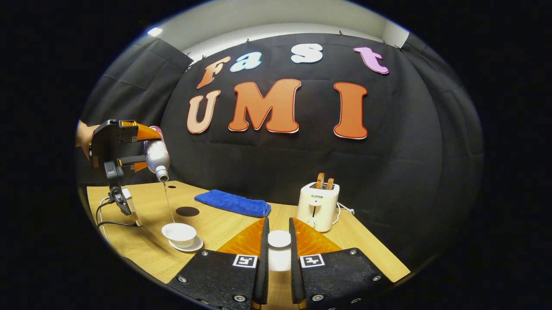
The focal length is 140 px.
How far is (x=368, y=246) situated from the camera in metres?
0.236

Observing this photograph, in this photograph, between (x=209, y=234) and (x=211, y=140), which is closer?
(x=209, y=234)

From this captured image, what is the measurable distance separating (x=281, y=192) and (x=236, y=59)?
1008 mm

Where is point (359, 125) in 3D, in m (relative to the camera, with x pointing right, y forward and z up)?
(0.336, 0.476, 0.154)

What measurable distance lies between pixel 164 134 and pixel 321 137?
3.849 ft

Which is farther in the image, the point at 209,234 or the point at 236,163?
the point at 236,163

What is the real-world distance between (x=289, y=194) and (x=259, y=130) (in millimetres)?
373

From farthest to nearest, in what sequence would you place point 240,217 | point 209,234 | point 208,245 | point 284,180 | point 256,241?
point 284,180 → point 240,217 → point 209,234 → point 208,245 → point 256,241

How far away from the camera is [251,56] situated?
645 millimetres

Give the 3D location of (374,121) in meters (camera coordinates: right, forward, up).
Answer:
(0.405, 0.453, 0.176)

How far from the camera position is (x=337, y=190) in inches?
14.82

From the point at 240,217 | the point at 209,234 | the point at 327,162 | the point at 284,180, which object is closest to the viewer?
the point at 209,234

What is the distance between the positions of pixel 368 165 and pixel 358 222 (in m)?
0.269

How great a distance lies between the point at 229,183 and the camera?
0.702 m

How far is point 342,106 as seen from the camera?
1.614ft

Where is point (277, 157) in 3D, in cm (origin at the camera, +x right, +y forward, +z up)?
(0.1, 61.5, 0.2)

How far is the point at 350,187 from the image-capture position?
0.528m

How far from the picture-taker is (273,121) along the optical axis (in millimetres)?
604

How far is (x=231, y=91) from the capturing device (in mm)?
677

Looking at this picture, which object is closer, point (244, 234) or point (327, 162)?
point (244, 234)

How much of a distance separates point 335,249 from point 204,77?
119.2 cm

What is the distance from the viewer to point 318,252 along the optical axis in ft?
0.250

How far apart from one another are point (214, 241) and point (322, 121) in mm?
613
